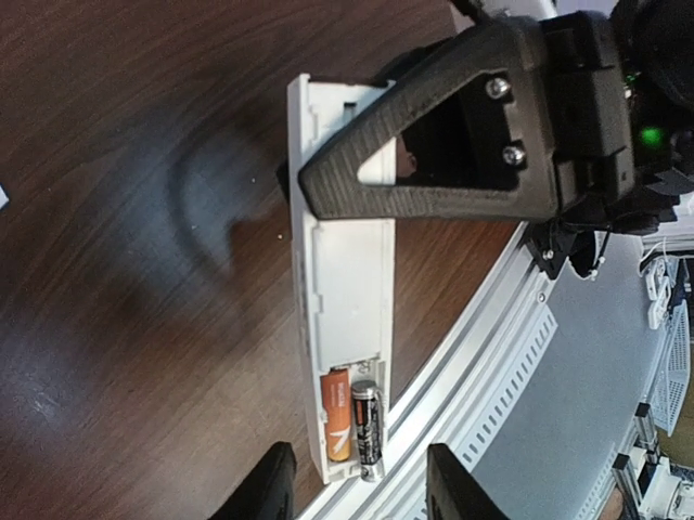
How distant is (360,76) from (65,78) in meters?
0.23

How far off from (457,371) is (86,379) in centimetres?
28.8

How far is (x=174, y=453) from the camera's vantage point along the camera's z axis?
7.86 inches

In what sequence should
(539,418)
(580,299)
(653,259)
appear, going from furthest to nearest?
1. (653,259)
2. (580,299)
3. (539,418)

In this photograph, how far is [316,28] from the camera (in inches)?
10.12

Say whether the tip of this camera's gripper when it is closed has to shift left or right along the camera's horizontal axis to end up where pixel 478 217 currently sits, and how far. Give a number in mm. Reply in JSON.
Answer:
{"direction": "right", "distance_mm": 36}

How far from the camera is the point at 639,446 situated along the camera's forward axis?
1.783 feet

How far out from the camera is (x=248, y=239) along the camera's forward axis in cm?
23.1

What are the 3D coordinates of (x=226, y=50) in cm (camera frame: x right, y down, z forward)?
(-9.6, -16.2, 22.3)

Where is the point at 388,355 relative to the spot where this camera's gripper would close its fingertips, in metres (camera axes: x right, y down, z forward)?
(0.010, -0.023, 0.032)

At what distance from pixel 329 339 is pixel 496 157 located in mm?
78

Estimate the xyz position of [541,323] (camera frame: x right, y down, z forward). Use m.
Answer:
(0.203, 0.057, 0.364)

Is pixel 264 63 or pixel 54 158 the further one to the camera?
pixel 264 63

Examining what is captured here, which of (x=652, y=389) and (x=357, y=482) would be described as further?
(x=652, y=389)

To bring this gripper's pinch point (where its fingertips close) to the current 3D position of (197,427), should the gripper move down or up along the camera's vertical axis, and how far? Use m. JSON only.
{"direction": "down", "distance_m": 0.049}

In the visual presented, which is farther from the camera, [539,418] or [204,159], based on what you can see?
[539,418]

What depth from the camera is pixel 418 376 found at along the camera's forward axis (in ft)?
0.94

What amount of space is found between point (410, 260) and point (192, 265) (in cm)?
16.3

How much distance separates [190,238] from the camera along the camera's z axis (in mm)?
213

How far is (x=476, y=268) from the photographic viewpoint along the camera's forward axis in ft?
1.05

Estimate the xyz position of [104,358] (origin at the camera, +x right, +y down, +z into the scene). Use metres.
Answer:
(-0.156, 0.054, 0.184)

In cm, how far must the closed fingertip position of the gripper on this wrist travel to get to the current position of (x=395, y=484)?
22.4

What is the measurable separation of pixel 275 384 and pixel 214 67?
227 millimetres

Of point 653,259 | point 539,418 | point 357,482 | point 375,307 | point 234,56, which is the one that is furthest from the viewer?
point 653,259

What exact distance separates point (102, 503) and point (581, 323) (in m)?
0.53

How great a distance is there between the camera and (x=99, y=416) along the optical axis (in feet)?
0.59

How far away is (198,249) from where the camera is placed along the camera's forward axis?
8.49 inches
